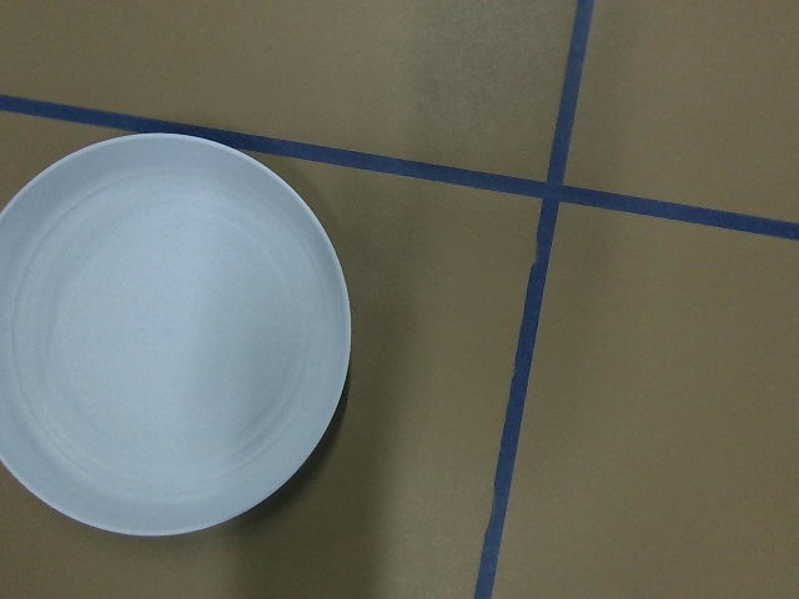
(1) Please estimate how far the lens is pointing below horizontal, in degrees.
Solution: 87°
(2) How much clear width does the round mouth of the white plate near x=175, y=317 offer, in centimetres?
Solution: 21.8 centimeters
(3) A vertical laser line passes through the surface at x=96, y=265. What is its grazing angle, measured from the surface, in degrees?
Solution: 82°
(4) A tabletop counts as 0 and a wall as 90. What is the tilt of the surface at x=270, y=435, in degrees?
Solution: 20°
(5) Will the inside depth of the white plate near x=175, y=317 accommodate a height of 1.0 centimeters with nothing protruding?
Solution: yes
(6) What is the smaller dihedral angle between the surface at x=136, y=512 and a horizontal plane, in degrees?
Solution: 41°
